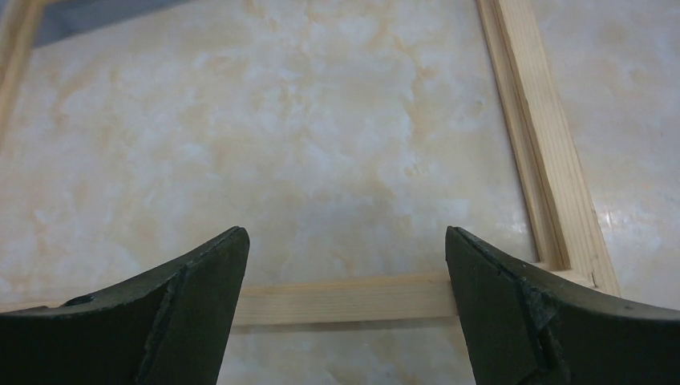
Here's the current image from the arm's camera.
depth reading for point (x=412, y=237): 178 millimeters
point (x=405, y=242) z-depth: 178 millimeters
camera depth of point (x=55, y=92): 301 millimeters
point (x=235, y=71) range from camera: 250 millimeters
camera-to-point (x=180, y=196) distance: 227 millimeters
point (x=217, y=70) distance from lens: 256 millimeters
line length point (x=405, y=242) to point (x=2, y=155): 348 millimeters
